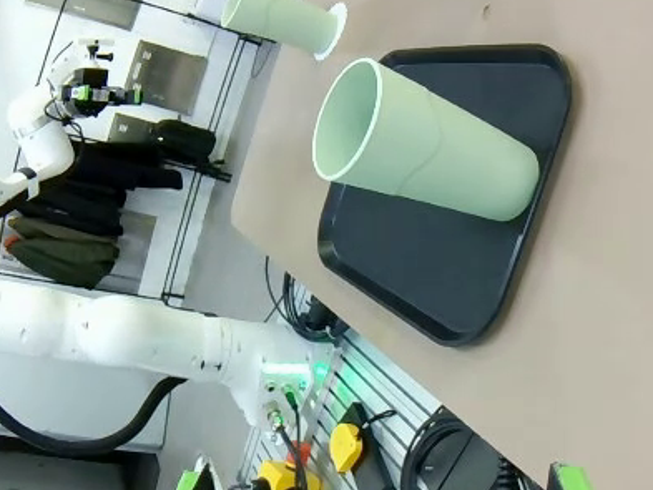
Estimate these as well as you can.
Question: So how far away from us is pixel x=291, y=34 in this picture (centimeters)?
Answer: around 80.9 centimeters

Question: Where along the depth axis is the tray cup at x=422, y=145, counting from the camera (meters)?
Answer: around 0.375 meters

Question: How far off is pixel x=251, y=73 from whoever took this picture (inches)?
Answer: around 130.0 inches

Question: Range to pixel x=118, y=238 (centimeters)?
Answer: around 325.0 centimeters

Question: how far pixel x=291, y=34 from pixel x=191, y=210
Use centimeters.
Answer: around 268.9 centimeters

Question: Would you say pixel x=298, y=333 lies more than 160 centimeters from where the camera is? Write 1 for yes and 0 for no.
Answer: 0

